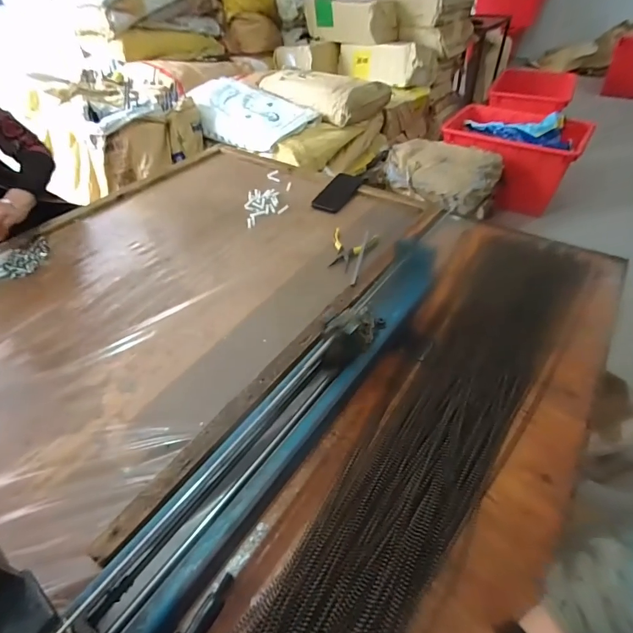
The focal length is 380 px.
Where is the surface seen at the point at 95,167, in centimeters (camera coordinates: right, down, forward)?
(-104.9, -71.0, 180.4)

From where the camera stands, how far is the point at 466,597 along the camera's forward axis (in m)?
0.40

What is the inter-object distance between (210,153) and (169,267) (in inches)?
24.35

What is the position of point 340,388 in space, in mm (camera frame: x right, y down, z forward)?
(32, 97, 513)

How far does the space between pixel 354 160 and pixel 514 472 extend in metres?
1.95

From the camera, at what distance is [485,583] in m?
0.41

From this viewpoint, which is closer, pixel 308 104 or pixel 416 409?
pixel 416 409

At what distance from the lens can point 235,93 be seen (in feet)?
6.80

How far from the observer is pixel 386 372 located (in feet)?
2.05

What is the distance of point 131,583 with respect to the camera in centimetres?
36.2

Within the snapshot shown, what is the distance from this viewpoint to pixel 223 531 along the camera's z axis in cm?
39.6

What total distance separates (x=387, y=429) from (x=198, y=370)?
33.8cm

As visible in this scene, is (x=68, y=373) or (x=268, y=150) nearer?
(x=68, y=373)

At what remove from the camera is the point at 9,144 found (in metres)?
0.97

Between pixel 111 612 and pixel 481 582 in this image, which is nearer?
pixel 111 612

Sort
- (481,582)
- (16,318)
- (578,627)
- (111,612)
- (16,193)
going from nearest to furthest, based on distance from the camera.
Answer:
(578,627) < (111,612) < (481,582) < (16,318) < (16,193)

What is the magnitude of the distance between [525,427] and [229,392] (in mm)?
461

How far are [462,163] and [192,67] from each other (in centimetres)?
166.0

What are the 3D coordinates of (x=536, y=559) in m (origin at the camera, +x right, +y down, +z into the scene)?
(0.249, 0.274, 0.427)

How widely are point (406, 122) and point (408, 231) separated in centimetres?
200.6

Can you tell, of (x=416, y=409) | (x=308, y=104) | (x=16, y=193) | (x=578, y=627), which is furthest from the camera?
(x=308, y=104)

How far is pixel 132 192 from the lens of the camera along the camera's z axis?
1075mm

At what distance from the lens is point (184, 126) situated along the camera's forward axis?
2015 mm
